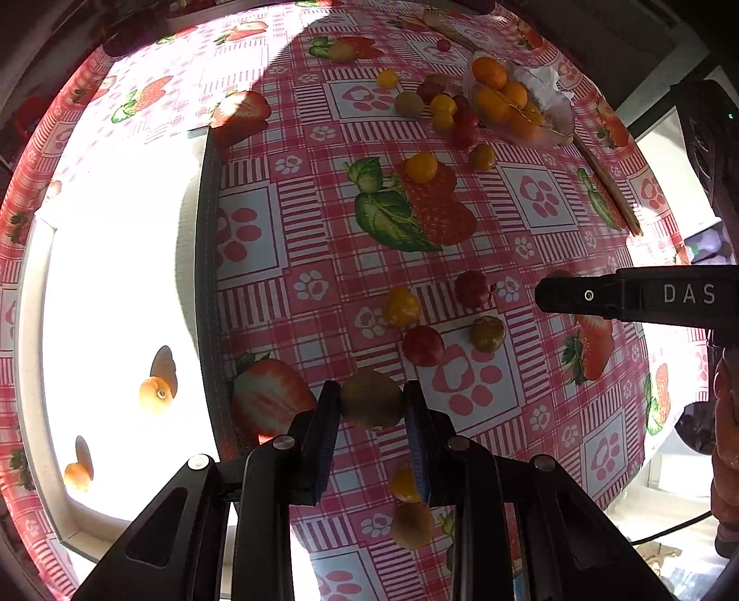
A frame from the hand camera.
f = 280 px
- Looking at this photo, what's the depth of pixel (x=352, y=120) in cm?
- It's about 19.2 centimeters away.
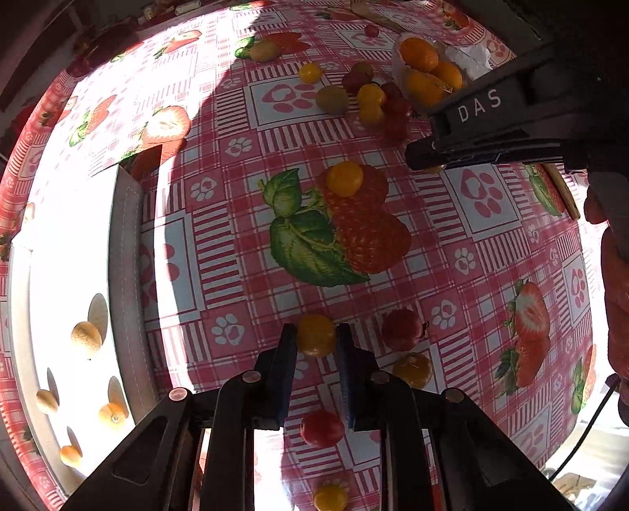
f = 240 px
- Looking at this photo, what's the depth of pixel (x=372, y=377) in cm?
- It's about 7.4 centimeters away.
